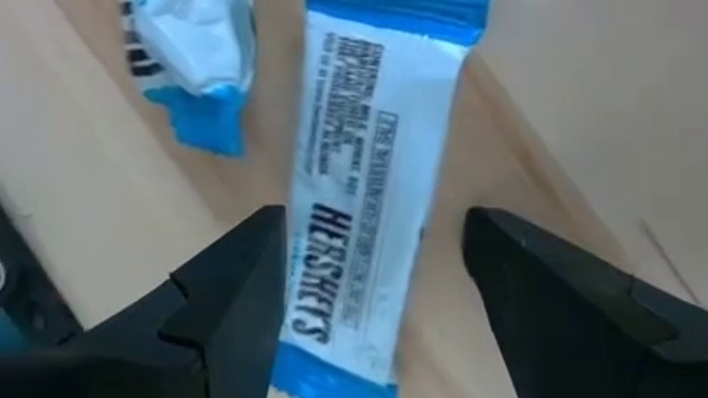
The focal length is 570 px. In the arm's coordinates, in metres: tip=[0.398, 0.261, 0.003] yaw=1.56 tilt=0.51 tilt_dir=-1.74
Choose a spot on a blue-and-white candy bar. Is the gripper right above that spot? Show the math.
Blue-and-white candy bar: at (367, 187)
Spot straight below the gripper: (398, 237)
Error right in the image ≈ -0.003 m
Error up in the image ≈ 0.012 m
Image right, in the arm's axes = (cos(yaw), sin(yaw)) = (cos(1.56), sin(1.56)) = (0.011, 1.000)
Image up, in the arm's axes = (-sin(yaw), cos(yaw)) = (-1.000, 0.011)
Move = error right × image right + error up × image up = -0.003 × (0.011, 1.000) + 0.012 × (-1.000, 0.011) = (-0.012, -0.003) m
New position = tip + move = (0.398, 0.261) + (-0.012, -0.003) = (0.386, 0.258) m
Distance to move = √((-0.012)² + (-0.003)²) = 0.012 m
Lined up (within 0.02 m)? 0.012 < 0.02, so yes
